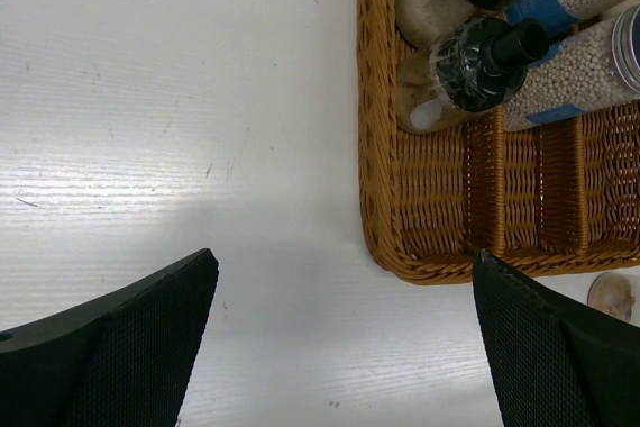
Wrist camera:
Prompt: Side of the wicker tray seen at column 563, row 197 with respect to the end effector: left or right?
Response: Right for the wicker tray seen at column 563, row 197.

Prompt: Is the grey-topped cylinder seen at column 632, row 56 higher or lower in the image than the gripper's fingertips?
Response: The grey-topped cylinder seen at column 632, row 56 is higher in the image.

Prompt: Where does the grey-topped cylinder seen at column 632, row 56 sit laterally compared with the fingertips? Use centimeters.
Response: Close to 17.3 cm to the right.

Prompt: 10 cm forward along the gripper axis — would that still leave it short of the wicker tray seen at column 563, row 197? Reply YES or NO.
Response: YES.

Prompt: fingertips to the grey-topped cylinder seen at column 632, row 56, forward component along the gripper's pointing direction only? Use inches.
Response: 6.4 in from the fingertips.

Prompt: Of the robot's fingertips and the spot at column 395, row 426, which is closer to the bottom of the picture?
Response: The spot at column 395, row 426 is nearer the bottom of the picture than the robot's fingertips.

